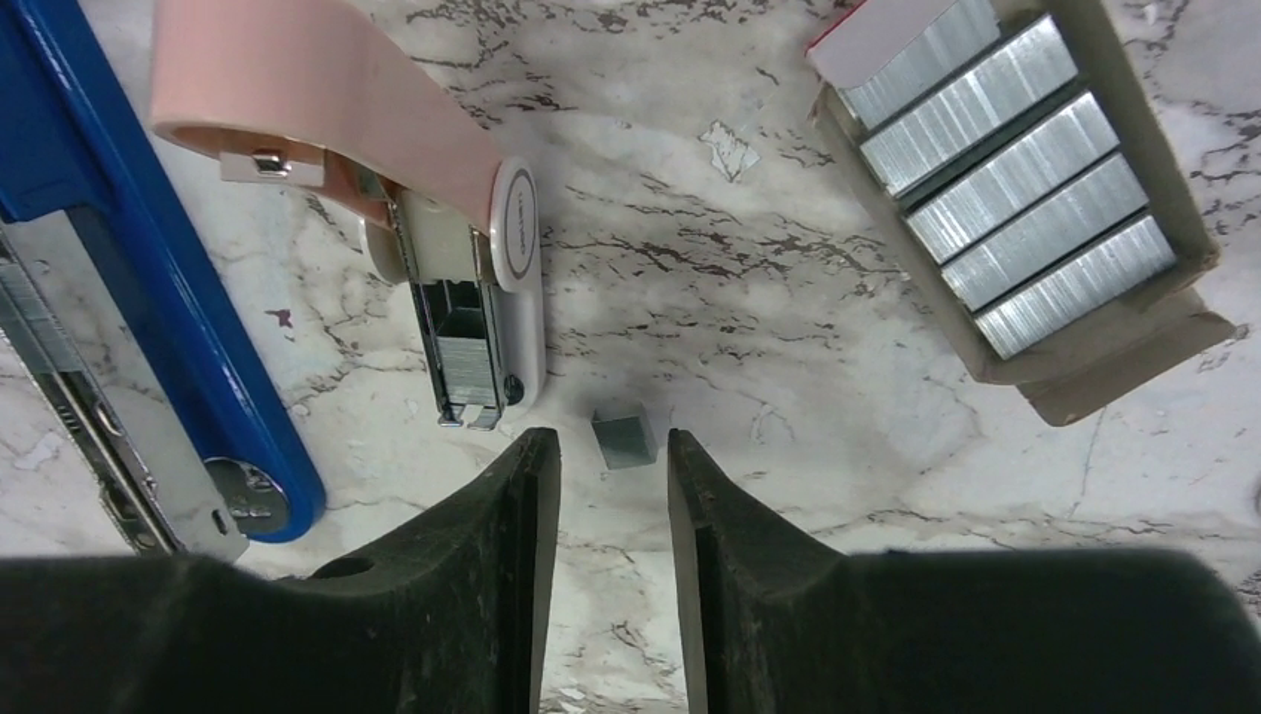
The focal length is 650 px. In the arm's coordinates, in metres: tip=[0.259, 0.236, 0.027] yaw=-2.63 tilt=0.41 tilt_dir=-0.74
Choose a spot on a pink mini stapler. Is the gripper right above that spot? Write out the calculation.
Pink mini stapler: pixel (290, 92)
Going straight down, the gripper lands at: (617, 423)
Error right in the image ≈ -0.020 m
Error up in the image ≈ 0.081 m
Image right, in the arm's axes = (cos(yaw), sin(yaw)) = (cos(-2.63), sin(-2.63)) = (-0.872, -0.490)
Image up, in the arm's axes = (-sin(yaw), cos(yaw)) = (0.490, -0.872)
Move = error right * image right + error up * image up = -0.020 * (-0.872, -0.490) + 0.081 * (0.490, -0.872) = (0.057, -0.061) m
New position = tip + move = (0.259, 0.236) + (0.057, -0.061) = (0.316, 0.175) m
Distance to move = sqrt(0.057^2 + (-0.061)^2) = 0.083 m
Lined up (within 0.02 m)? 0.083 >= 0.02, so no
